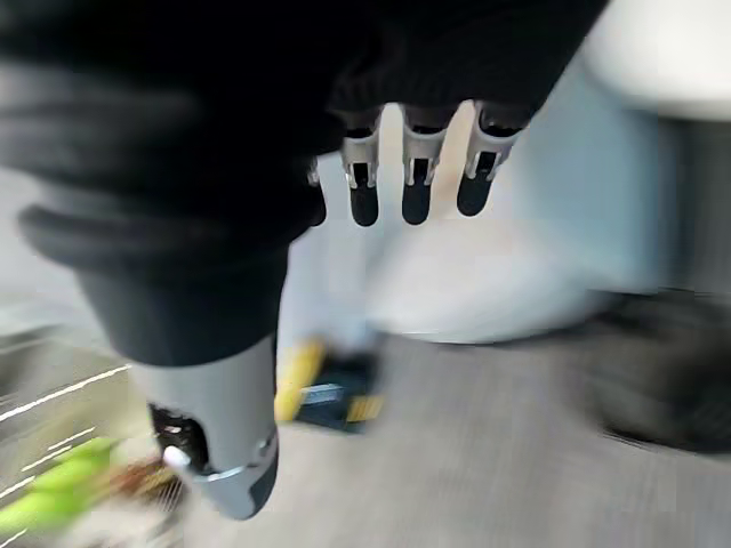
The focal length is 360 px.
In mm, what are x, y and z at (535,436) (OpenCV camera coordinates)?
(426, 337, 839)

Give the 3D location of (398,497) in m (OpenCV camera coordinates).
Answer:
(0.150, 0.657, 1.152)

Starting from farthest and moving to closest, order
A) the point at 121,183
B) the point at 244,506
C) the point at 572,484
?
the point at 572,484 → the point at 244,506 → the point at 121,183

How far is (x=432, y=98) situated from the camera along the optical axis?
7.1 cm

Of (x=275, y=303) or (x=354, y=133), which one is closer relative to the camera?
(x=275, y=303)

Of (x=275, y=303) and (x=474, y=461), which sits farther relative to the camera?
(x=474, y=461)

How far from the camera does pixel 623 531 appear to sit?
62.0 centimetres

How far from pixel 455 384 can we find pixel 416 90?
117.0cm

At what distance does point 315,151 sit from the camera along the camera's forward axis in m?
0.060

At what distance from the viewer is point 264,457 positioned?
83 mm

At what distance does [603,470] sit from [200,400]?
2.844 feet

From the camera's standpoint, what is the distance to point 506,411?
933 mm

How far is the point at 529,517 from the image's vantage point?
2.529 feet

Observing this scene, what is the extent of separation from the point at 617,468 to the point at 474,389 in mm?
414

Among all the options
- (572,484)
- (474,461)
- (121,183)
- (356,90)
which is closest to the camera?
(121,183)

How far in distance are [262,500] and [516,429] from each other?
0.945 m

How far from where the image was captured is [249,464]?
3.11 inches

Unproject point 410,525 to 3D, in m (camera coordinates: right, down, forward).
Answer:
(0.173, 0.682, 1.051)

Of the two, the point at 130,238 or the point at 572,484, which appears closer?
the point at 130,238

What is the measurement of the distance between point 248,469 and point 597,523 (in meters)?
0.841

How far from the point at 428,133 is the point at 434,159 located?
2.2cm

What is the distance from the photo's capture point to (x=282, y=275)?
0.069 metres

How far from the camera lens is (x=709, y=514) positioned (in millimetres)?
530
